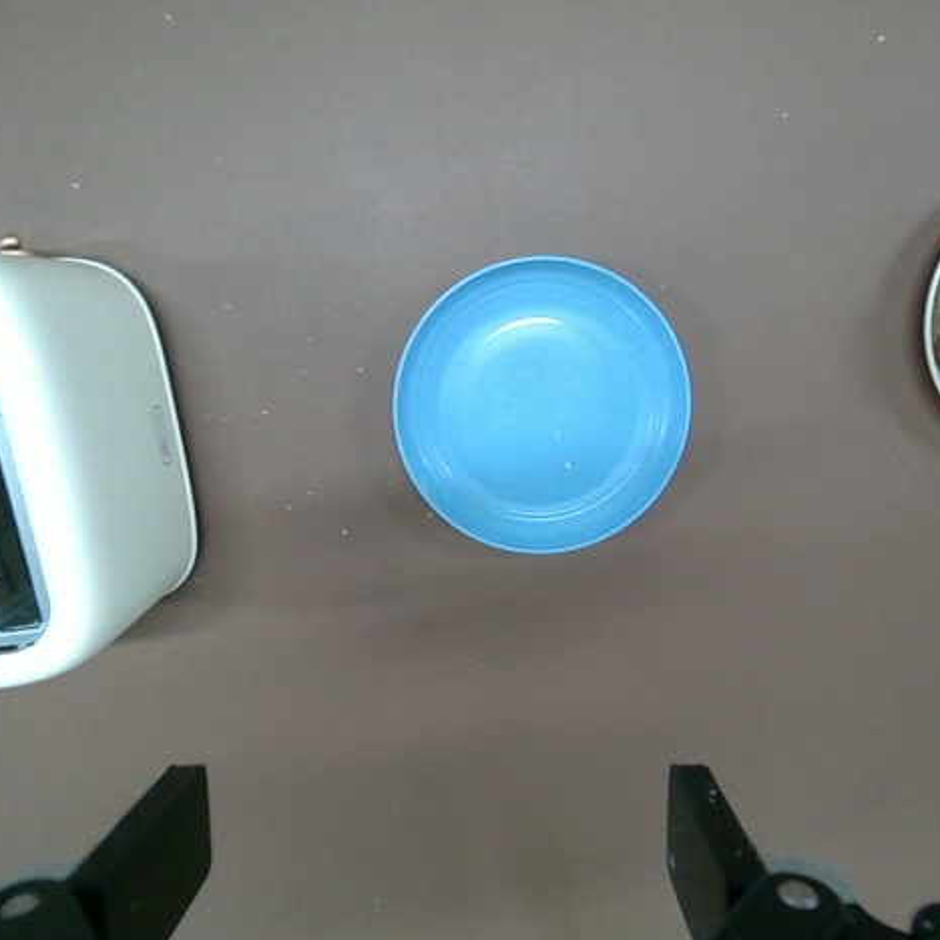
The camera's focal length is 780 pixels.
[request] Should the operator aim the camera further right or left to frame the toaster in the middle?
[reply] left
[request] Of the two sideways gaps around the toaster, is the gap to the left border the larger one?
[reply] no
